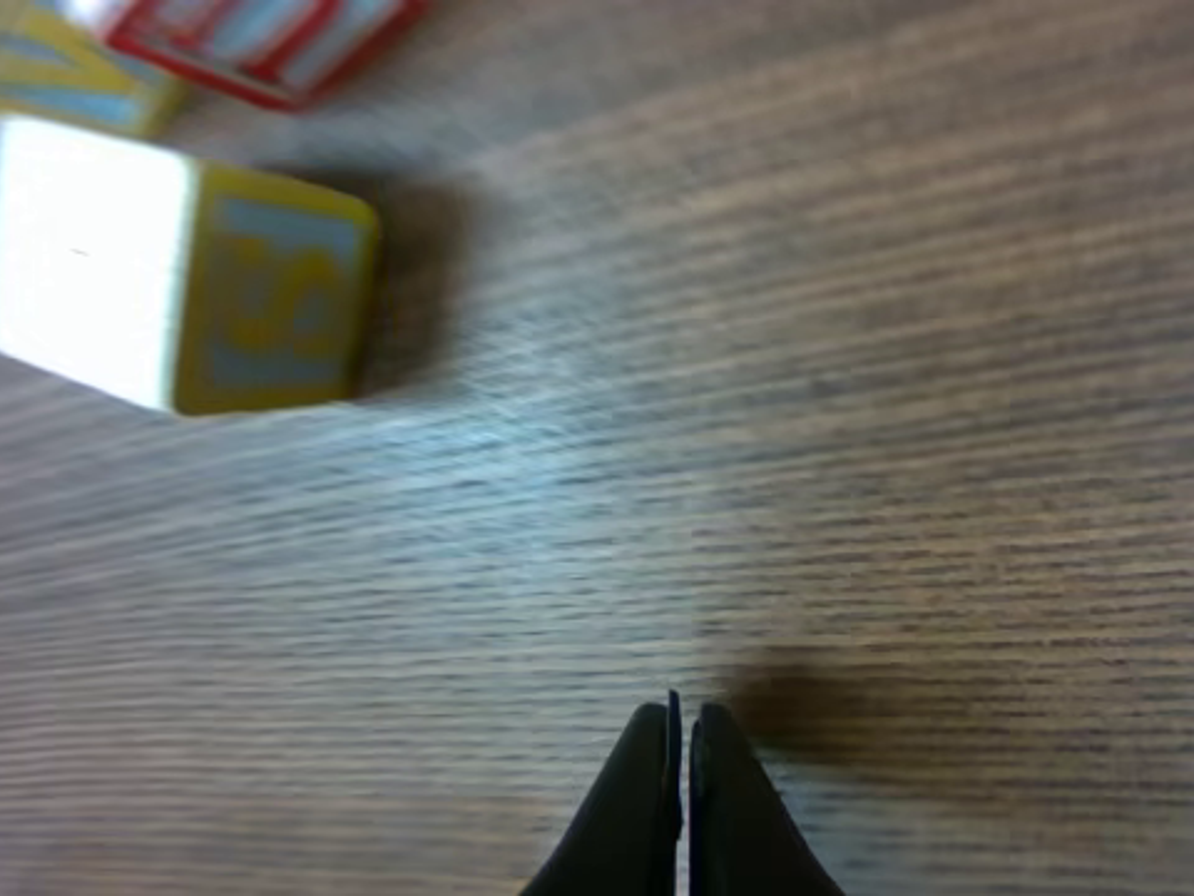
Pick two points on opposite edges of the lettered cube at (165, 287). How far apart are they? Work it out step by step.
Physical span ≈ 2.8 cm
Edge pixels: (139, 402), (195, 160)
Span in the image = √((195 - 139)² + (402 - 160)²) = 248 px
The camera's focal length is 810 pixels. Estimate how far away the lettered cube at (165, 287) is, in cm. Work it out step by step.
Depth = focal length · physical span / span in the image = 810 · 2.8 / 248 = 9.1 cm
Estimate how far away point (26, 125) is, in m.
0.094
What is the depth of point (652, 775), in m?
0.073
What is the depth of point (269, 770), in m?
0.132
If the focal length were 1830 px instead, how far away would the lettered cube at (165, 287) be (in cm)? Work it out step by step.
Depth = focal length · physical span / span in the image = 1830 · 2.8 / 248 = 20.7 cm
